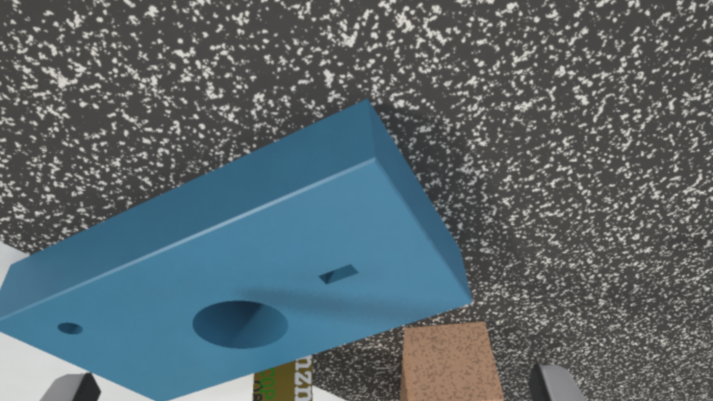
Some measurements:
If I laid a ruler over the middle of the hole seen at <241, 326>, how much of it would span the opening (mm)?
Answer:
About 25 mm.
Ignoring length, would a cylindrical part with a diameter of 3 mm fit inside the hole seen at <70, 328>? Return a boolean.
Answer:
True
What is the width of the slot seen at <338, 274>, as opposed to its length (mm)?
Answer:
About 4 mm.
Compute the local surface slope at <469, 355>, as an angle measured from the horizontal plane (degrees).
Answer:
About 90 degrees.
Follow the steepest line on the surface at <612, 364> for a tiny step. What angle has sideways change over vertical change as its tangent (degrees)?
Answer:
About 90 degrees.
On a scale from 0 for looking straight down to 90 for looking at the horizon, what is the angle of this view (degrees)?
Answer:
About 47 degrees.
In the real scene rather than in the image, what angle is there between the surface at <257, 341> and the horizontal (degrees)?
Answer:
About 89 degrees.
